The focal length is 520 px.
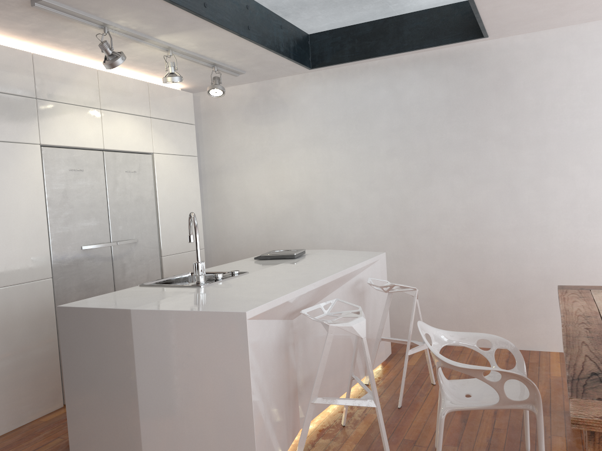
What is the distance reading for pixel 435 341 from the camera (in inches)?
102

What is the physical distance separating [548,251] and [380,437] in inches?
85.2

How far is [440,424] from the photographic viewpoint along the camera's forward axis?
2.29 meters

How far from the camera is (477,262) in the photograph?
433cm

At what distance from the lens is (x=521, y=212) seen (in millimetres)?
4154

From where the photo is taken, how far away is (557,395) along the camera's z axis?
10.8 feet

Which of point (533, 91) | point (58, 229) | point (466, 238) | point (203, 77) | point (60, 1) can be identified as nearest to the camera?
point (60, 1)

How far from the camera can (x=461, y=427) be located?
9.61 feet

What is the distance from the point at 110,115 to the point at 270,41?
4.55 feet

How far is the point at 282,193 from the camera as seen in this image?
5053 mm

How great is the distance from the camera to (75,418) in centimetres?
249

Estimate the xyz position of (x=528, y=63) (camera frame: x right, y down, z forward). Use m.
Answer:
(1.77, -1.26, 4.05)

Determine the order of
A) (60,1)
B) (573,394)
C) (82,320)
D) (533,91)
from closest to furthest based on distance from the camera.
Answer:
(573,394) < (82,320) < (60,1) < (533,91)

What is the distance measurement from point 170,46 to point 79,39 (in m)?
0.60

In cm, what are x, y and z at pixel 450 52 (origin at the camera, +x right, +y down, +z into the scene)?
(123, -143, 430)

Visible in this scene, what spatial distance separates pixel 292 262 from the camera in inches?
144

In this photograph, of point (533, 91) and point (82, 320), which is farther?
point (533, 91)

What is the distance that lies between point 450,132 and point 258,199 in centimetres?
192

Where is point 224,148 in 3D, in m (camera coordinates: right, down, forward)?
(-0.78, -0.79, 5.30)

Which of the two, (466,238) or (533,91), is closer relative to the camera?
(533,91)

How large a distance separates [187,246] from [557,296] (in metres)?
3.22

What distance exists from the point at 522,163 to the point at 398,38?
1437 millimetres

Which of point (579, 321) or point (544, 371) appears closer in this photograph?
point (579, 321)
